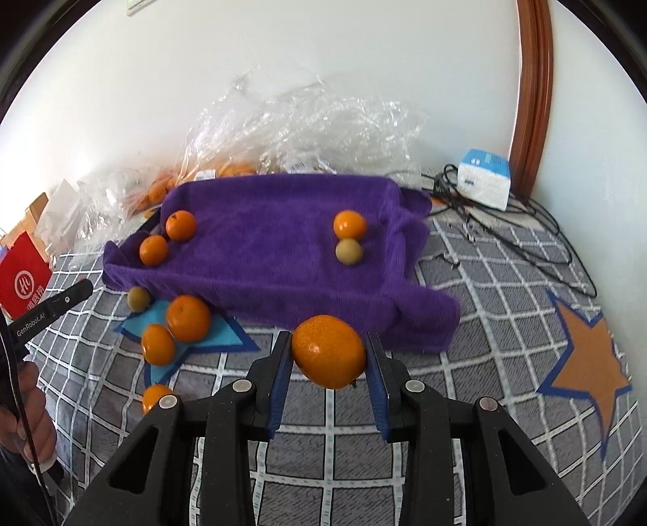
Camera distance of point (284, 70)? 32.8 cm
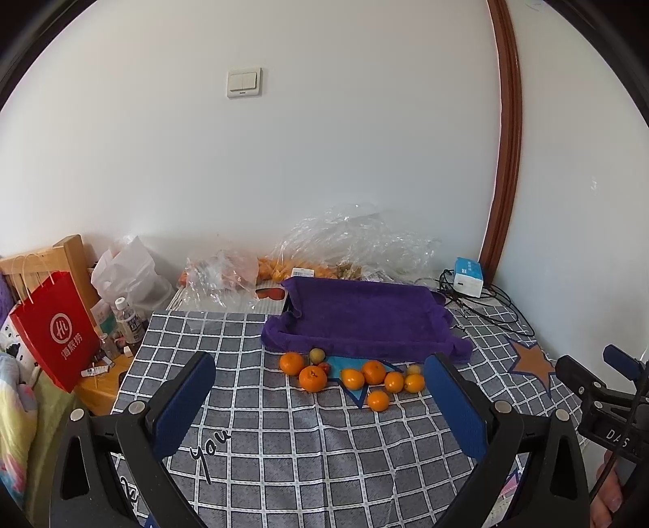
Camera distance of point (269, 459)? 25.1 cm
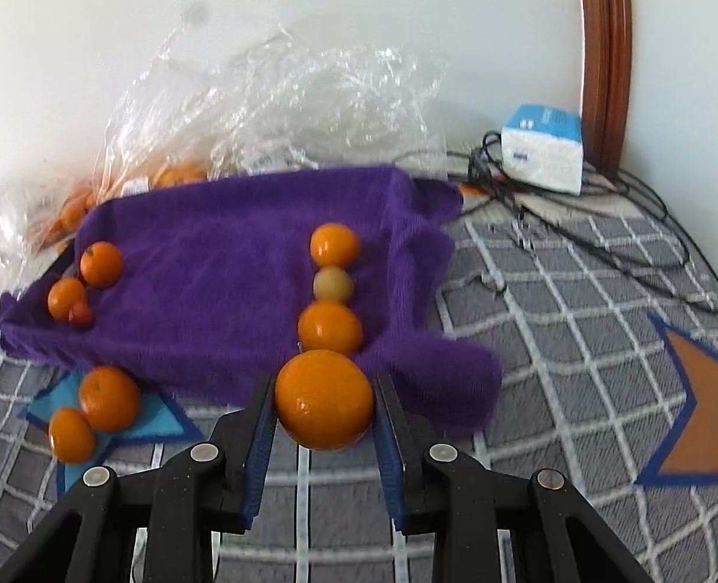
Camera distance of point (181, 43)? 33.9 cm
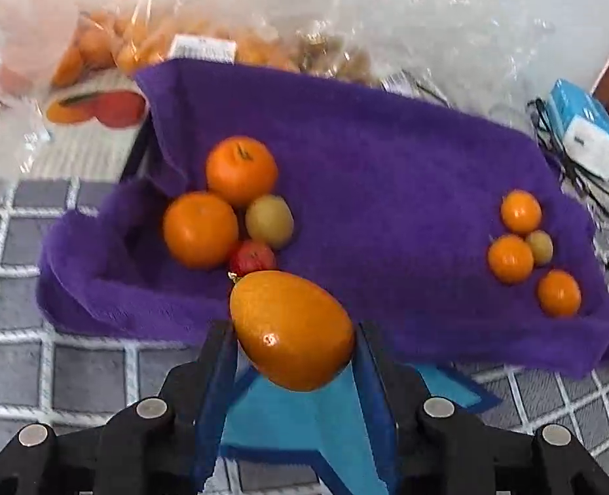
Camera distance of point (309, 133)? 30.0 cm
